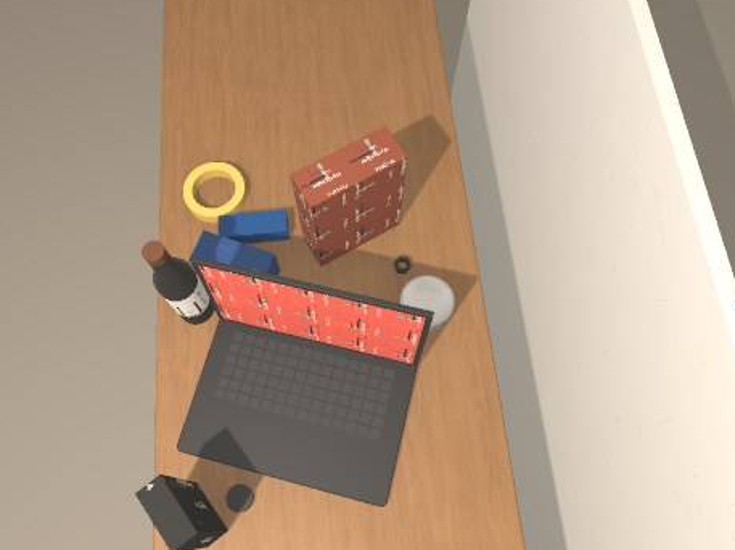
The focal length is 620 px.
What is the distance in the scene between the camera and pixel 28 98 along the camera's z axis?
2112 mm

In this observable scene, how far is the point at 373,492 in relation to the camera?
904mm

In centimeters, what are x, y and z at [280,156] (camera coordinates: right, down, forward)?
(-15.8, -21.2, 112.7)

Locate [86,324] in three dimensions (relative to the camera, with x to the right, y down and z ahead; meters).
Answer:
(-0.841, 0.147, 1.815)

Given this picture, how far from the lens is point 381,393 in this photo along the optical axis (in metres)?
0.957

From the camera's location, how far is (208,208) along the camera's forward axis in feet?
3.481

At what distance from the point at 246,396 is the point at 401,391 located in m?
0.239

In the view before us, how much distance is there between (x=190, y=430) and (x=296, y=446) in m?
0.165

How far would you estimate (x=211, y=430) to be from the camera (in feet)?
3.066

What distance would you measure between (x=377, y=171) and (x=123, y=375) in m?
1.222

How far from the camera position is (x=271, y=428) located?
936 mm

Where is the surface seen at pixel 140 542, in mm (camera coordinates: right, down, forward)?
(-600, 707, 1594)

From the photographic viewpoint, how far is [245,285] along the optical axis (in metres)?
0.851

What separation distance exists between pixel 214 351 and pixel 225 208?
0.249 m

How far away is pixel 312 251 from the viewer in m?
1.044

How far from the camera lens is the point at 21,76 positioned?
2147 mm
